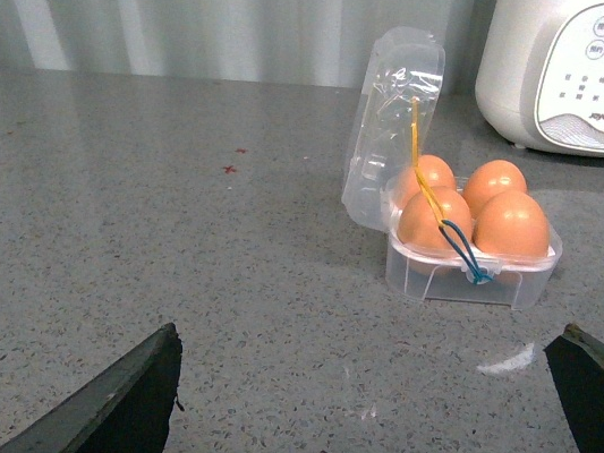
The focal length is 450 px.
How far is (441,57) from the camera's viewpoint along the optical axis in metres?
0.209

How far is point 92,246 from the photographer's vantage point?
0.307 metres

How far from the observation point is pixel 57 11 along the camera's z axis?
72.1 cm

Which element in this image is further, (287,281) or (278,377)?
(287,281)

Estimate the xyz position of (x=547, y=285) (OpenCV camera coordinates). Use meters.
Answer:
(0.158, 0.038, 0.280)

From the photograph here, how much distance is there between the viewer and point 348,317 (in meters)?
0.250

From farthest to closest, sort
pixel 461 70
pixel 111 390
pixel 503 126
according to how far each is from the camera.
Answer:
pixel 461 70 > pixel 503 126 > pixel 111 390

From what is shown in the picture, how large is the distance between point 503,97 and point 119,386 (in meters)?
0.497

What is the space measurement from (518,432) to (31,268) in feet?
0.937

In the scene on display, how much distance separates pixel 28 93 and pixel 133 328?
541mm

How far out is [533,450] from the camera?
180 millimetres

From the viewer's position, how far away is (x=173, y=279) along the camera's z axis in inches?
10.94

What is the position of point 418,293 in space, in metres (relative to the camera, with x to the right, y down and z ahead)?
(0.069, 0.040, 0.262)

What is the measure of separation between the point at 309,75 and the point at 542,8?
1.230ft

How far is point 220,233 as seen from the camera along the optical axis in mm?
325

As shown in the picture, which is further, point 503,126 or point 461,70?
point 461,70

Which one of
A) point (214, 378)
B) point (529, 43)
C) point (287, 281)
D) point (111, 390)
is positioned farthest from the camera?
point (529, 43)

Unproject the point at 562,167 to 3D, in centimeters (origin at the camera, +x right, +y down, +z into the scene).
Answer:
(27.1, -6.2, 45.8)

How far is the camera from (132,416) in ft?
0.258

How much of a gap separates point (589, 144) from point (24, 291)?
49.3cm

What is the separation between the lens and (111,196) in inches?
14.61

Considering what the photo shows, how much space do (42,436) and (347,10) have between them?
71.3cm
